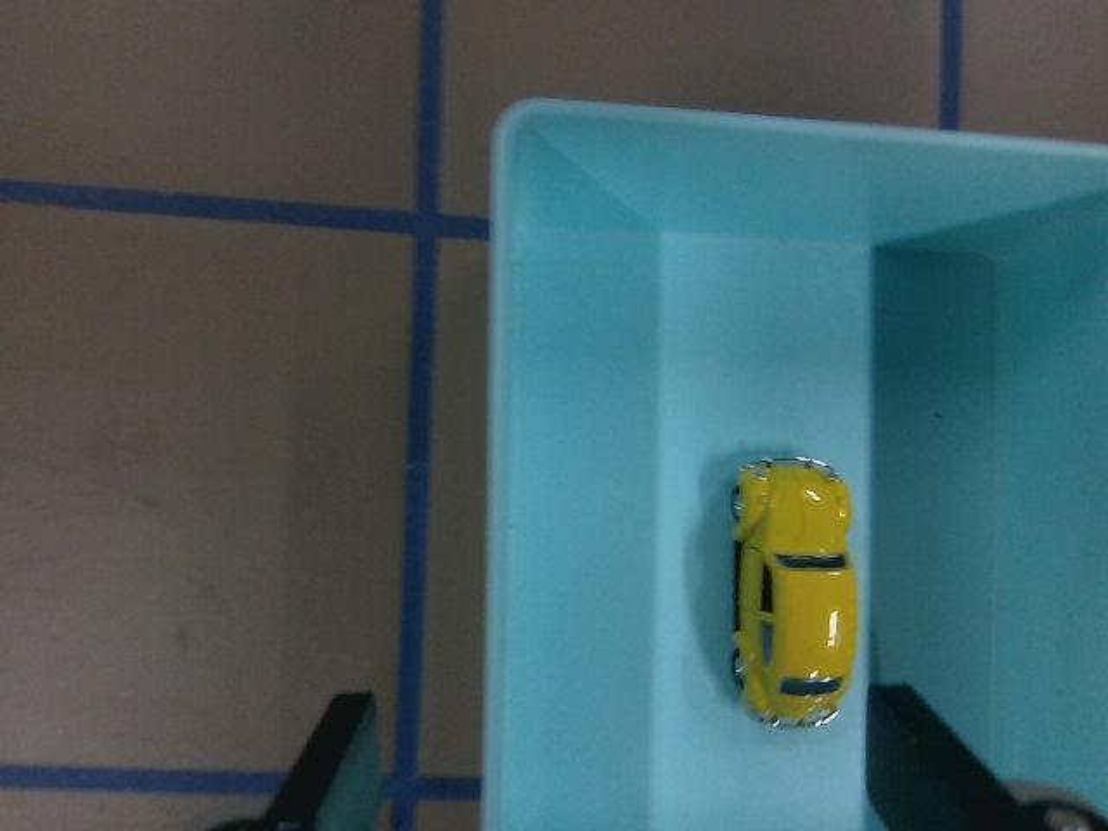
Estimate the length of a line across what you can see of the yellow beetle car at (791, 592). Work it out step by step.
Physical size ≈ 5.0 cm
Edges: (734, 592), (857, 592)
Size in pixels = 857 - 734 = 123 px
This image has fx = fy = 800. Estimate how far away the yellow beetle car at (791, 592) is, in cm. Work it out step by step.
Depth = focal length · physical size / size in pixels = 800 · 5.0 / 123 = 32.5 cm
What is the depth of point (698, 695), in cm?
34.8
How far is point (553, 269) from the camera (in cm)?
34.5
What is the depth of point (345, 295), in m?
0.34
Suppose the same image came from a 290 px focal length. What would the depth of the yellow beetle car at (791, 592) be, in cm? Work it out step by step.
Depth = focal length · physical size / size in pixels = 290 · 5.0 / 123 = 11.8 cm
